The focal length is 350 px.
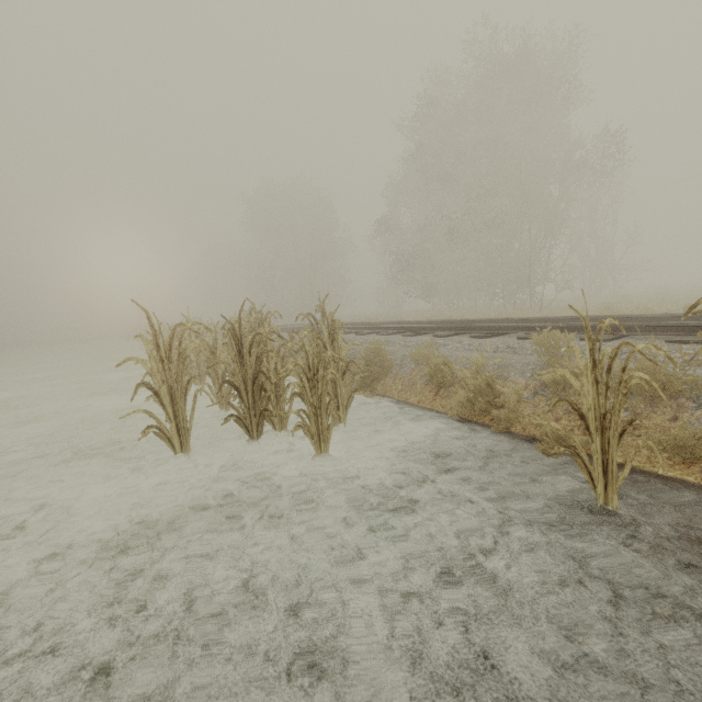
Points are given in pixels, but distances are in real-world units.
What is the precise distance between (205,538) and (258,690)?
1.40 m

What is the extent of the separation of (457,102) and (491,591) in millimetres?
26455

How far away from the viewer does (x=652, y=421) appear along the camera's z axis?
3.23 metres

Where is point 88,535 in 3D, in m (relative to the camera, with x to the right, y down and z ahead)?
(-2.26, 1.59, 3.02)

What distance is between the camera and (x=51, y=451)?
5309 mm

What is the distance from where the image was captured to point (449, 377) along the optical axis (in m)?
5.18

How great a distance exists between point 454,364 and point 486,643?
4116 millimetres

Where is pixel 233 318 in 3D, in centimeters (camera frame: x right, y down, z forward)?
(-376, -103, 1119)

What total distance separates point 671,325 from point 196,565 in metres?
6.16

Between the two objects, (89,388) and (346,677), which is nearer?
(346,677)

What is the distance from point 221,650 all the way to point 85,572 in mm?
1471

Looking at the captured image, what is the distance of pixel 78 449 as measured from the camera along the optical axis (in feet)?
17.5

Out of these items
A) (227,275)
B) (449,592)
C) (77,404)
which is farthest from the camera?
(227,275)

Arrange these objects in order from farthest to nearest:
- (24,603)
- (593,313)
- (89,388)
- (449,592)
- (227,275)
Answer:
(227,275), (593,313), (89,388), (24,603), (449,592)

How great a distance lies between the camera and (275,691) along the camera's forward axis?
1617 millimetres

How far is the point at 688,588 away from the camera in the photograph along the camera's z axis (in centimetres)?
187

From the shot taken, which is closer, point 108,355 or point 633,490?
point 633,490

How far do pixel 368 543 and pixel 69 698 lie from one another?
1.73 metres

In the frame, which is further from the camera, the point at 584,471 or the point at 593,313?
the point at 593,313

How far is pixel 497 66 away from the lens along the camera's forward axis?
20.2 meters

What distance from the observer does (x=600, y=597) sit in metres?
1.88

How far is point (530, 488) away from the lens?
2.92 metres

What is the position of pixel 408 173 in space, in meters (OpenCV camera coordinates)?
(4.28, -13.18, 26.11)
